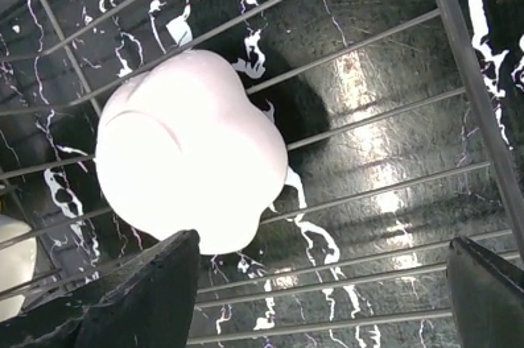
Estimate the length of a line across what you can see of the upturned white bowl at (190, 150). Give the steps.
Real size: about 9.2 cm
Edges: (128, 79), (250, 240)
Size in the image = sqrt((250 - 128)^2 + (240 - 79)^2) = 202 px
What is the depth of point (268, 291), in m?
0.305
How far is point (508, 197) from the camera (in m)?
0.226
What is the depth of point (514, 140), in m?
0.217
